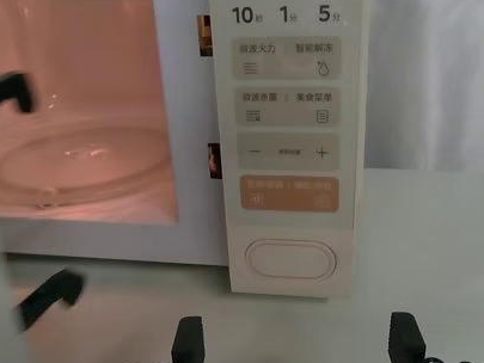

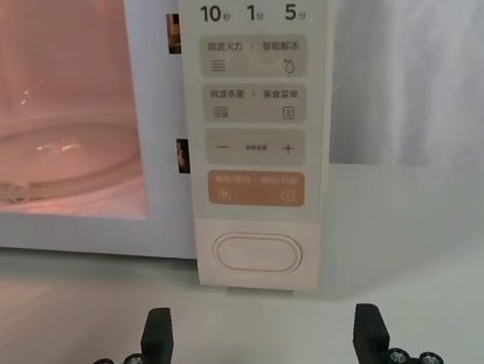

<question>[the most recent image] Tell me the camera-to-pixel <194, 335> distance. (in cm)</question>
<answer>29.5 cm</answer>
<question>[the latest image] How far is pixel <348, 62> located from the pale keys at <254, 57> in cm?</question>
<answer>36.0 cm</answer>
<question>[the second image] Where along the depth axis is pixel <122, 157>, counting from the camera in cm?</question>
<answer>43.2 cm</answer>
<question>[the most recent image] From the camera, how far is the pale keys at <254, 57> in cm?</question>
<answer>24.9 cm</answer>
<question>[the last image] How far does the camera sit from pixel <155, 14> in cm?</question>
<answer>24.7 cm</answer>
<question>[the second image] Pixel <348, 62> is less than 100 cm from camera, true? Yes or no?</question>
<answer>Yes</answer>
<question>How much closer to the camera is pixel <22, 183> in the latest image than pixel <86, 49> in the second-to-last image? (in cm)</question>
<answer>19.4 cm</answer>
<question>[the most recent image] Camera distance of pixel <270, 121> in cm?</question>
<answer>26.2 cm</answer>
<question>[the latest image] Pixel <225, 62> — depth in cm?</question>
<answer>25.2 cm</answer>
